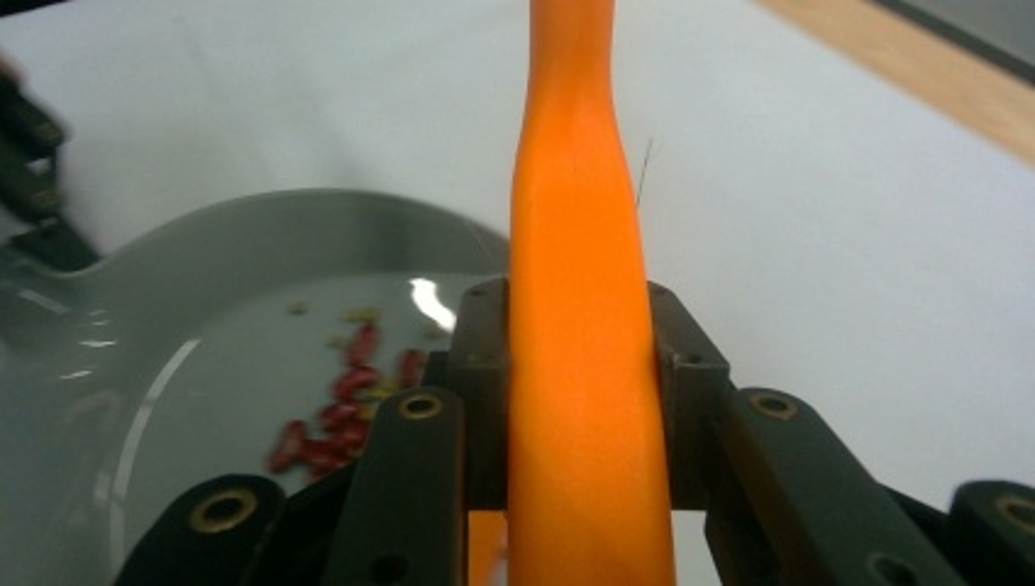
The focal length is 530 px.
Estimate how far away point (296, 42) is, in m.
0.294
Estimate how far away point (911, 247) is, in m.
0.221
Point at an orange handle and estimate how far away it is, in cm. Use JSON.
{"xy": [587, 506], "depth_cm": 7.0}
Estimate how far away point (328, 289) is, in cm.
21.0
